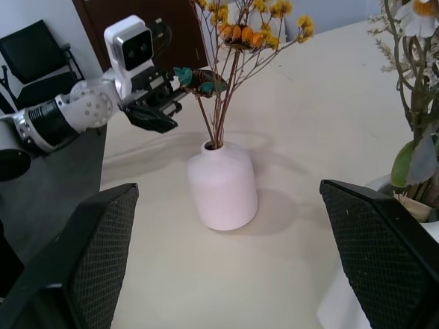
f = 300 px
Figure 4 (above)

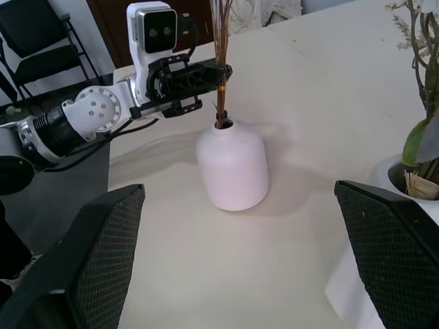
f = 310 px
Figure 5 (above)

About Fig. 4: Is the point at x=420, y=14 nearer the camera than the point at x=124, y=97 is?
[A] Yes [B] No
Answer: [A] Yes
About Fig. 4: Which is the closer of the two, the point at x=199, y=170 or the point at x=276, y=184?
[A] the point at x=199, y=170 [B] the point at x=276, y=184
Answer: [A] the point at x=199, y=170
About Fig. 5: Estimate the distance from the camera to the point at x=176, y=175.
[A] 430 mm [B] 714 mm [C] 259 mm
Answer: [A] 430 mm
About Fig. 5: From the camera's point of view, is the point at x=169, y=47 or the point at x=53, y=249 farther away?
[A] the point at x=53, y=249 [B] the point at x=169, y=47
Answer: [B] the point at x=169, y=47
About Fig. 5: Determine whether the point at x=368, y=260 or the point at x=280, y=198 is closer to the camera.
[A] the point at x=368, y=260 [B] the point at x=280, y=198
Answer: [A] the point at x=368, y=260
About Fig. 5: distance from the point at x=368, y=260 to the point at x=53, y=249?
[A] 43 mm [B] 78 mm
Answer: [B] 78 mm
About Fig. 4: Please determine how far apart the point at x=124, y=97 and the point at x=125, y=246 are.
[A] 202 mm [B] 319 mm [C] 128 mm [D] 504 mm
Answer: [B] 319 mm
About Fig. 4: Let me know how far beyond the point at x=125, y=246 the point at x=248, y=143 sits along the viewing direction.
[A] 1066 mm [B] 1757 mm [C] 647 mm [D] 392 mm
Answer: [D] 392 mm
